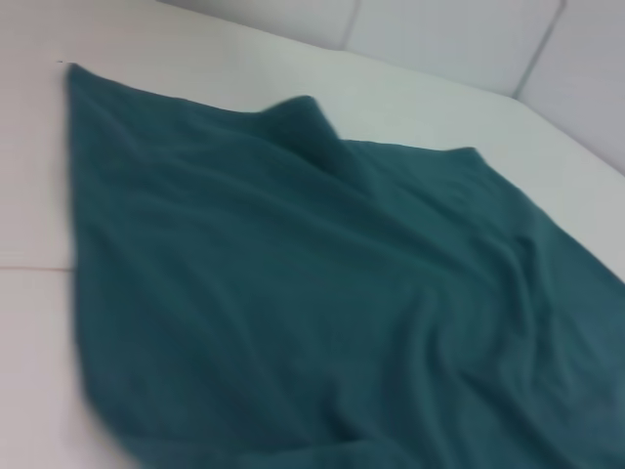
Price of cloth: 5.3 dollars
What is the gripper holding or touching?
No gripper is visible
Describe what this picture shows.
A slightly blurry view of a wrinkled, dark teal piece of cloth spread on a pale surface, with light tile-like panels behind it.
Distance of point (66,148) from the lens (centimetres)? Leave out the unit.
41.0
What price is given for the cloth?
5.3 dollars
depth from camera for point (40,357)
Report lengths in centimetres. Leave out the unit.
25.9
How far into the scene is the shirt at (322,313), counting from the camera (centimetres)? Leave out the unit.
35.1
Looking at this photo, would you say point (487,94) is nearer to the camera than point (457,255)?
no
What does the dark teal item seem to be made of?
It seems to be made of soft fabric.
